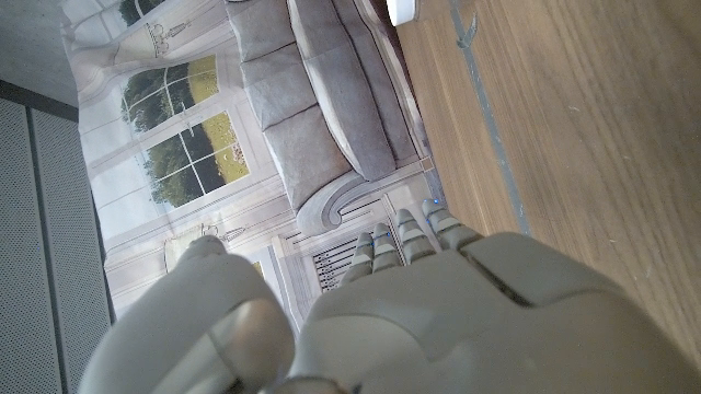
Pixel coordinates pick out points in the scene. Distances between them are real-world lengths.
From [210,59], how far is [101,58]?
1.030 ft

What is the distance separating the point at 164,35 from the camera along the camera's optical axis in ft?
2.175

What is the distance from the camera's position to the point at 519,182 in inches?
9.26

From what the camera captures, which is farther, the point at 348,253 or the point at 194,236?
the point at 194,236

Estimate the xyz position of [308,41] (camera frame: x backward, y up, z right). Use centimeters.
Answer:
(-57.5, 36.6, -10.2)

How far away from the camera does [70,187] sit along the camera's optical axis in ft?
3.662

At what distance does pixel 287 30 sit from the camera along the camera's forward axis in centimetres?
61.5

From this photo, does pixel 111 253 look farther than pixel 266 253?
Yes

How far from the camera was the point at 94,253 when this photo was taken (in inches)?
45.05

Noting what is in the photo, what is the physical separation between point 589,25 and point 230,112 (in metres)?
0.607

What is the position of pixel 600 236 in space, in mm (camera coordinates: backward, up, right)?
(-160, -17, 164)

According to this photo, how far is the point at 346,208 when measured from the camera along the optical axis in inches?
21.29

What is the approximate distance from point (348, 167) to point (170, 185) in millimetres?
434

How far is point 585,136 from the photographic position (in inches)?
6.00

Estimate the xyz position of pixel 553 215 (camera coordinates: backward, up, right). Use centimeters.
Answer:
(-20.0, -0.4, 16.6)

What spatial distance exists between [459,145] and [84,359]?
1.599 metres

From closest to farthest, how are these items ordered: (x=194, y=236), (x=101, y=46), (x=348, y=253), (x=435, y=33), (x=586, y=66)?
(x=586, y=66)
(x=435, y=33)
(x=348, y=253)
(x=194, y=236)
(x=101, y=46)

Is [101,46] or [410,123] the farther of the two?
[101,46]

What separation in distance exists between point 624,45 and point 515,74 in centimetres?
8.8

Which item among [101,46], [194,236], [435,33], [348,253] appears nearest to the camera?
[435,33]

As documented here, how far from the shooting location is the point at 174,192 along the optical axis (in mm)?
585

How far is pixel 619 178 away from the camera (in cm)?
13.8

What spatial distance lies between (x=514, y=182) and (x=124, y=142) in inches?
32.13
